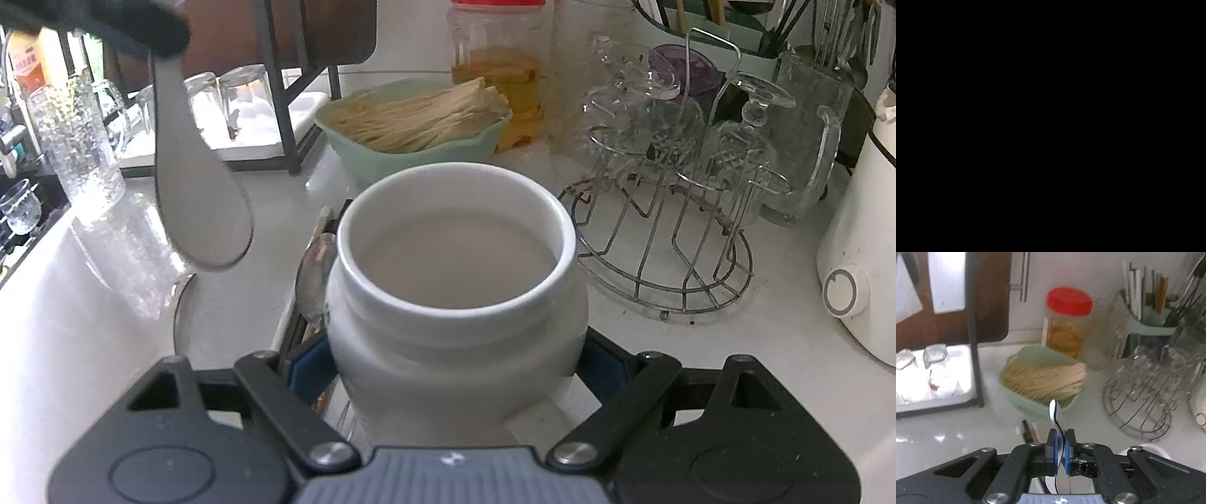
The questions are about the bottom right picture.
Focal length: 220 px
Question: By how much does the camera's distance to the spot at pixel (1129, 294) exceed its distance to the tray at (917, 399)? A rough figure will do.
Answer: The gap is 7 centimetres.

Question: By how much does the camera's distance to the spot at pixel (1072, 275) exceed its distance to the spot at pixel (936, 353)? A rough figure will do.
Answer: The gap is 8 centimetres.

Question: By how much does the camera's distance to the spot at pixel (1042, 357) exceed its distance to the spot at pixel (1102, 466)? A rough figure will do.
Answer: The gap is 37 centimetres.

